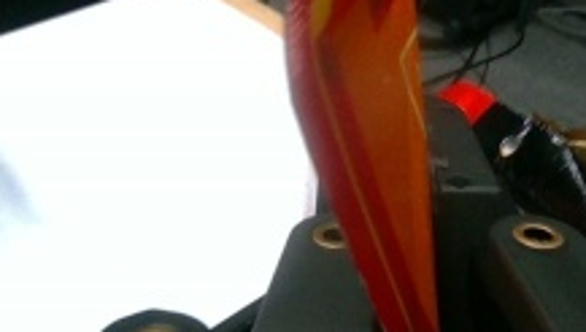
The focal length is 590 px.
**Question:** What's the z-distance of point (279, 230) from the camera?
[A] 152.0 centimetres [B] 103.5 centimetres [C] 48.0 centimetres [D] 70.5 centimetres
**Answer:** C

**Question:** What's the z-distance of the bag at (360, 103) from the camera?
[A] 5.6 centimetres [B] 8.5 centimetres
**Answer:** A

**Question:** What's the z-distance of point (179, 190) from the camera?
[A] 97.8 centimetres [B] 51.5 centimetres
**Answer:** B

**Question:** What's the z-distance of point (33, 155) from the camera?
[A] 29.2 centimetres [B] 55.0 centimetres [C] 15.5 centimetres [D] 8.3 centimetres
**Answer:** B

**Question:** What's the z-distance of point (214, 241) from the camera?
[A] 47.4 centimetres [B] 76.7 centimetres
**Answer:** A

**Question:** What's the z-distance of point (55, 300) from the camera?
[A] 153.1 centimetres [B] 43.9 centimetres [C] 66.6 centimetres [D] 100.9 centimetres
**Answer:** B

